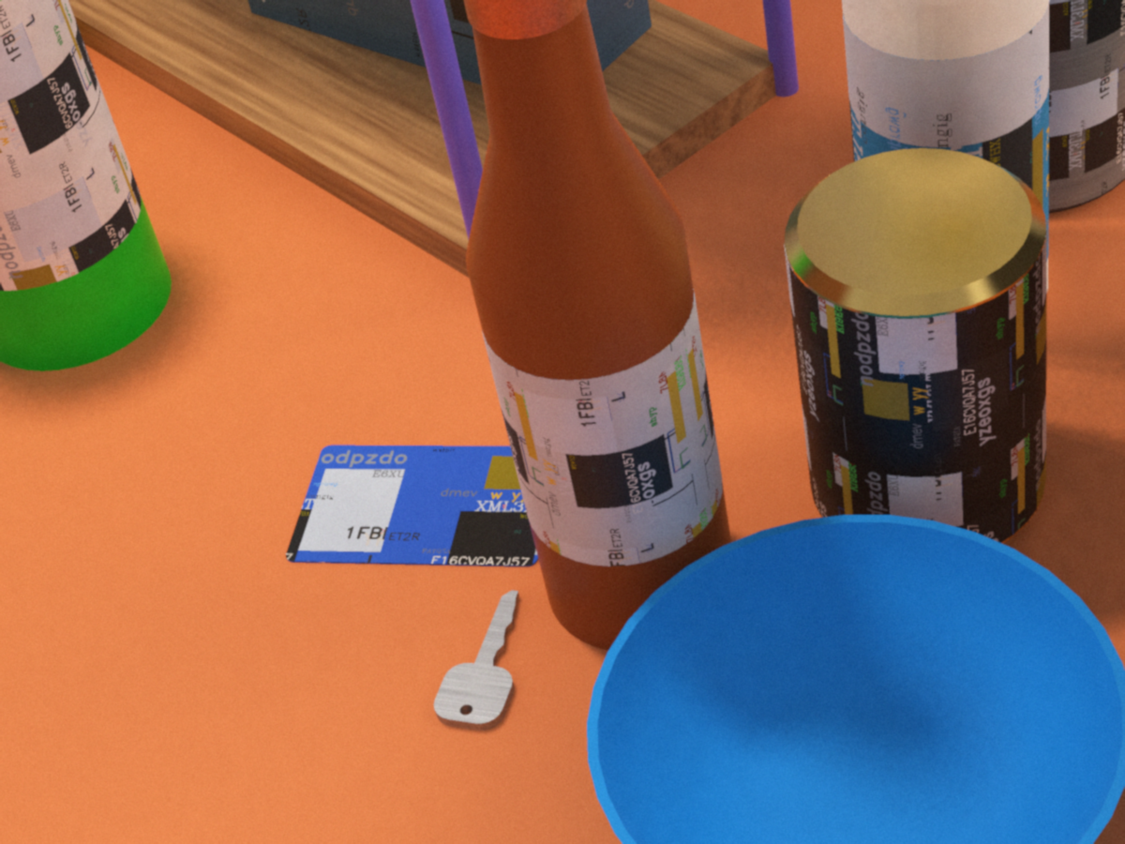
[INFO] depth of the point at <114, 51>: 92.2cm
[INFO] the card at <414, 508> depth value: 69.7cm
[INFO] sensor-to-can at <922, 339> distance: 57.6cm
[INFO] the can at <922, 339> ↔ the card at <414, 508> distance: 19.9cm
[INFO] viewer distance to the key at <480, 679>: 63.6cm
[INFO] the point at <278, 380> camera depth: 75.6cm
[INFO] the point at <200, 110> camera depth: 88.6cm
